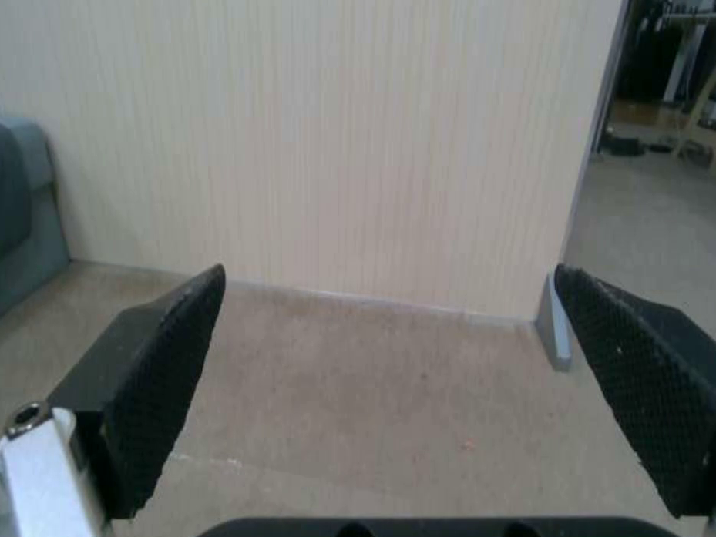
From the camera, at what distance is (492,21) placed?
2.292 feet

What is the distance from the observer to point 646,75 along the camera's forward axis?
3.77 metres

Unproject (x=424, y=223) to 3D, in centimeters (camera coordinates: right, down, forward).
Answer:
(15.4, -7.8, 87.3)

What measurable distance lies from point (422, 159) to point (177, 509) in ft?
2.16

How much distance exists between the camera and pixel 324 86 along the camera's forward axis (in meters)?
0.78

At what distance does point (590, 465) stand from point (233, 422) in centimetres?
61.9

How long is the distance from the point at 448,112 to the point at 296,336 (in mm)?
490

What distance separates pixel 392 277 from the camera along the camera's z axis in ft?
3.07

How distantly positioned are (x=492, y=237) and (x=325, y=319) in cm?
41.5

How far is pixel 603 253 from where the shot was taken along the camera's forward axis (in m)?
1.27

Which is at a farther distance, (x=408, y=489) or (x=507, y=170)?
(x=507, y=170)

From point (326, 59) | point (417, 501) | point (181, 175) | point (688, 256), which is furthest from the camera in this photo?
point (688, 256)

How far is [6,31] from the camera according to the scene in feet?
2.65

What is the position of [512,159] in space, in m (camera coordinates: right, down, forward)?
(0.329, -0.174, 0.794)

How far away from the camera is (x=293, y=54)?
2.503 feet

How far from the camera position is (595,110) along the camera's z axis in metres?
0.74

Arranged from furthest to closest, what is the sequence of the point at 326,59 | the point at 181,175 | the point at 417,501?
the point at 181,175, the point at 326,59, the point at 417,501

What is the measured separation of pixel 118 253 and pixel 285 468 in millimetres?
718

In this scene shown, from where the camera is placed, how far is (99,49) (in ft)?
2.63

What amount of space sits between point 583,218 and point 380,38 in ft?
3.86

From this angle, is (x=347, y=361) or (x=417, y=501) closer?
(x=417, y=501)

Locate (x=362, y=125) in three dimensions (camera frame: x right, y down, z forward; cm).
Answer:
(1.0, -23.0, 80.3)

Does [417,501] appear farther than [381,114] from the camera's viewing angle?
No
